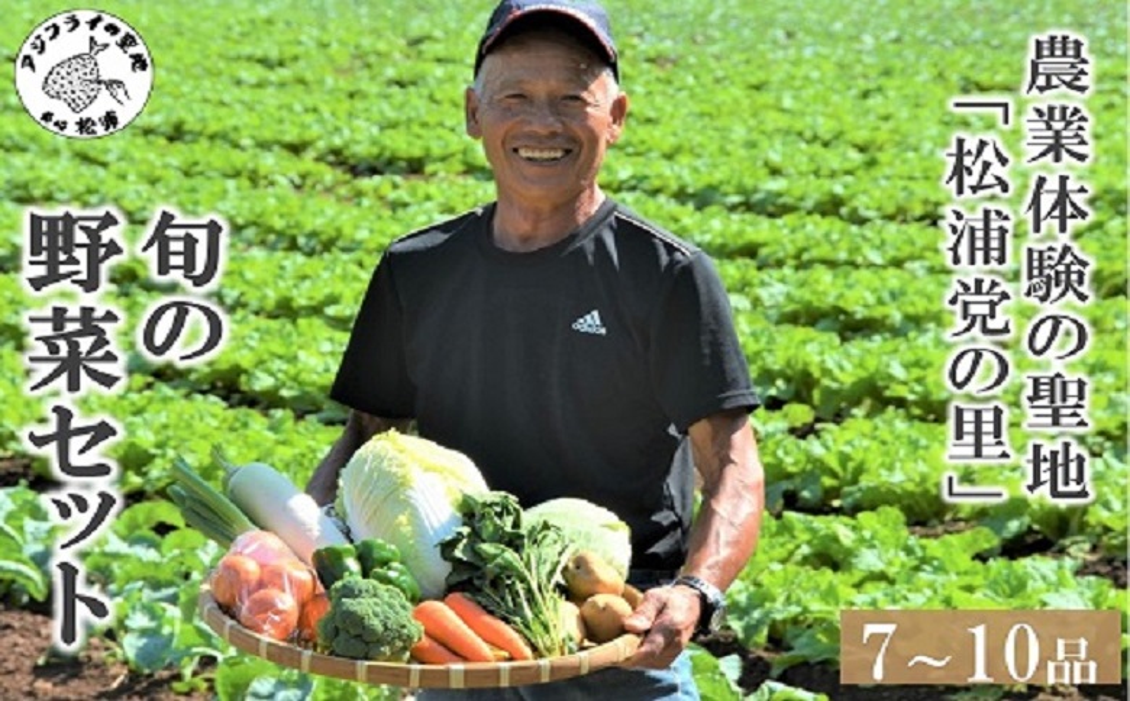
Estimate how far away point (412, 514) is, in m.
3.508
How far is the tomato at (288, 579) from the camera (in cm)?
337.3
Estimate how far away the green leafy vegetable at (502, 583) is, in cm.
335.9
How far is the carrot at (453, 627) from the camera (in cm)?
323.2
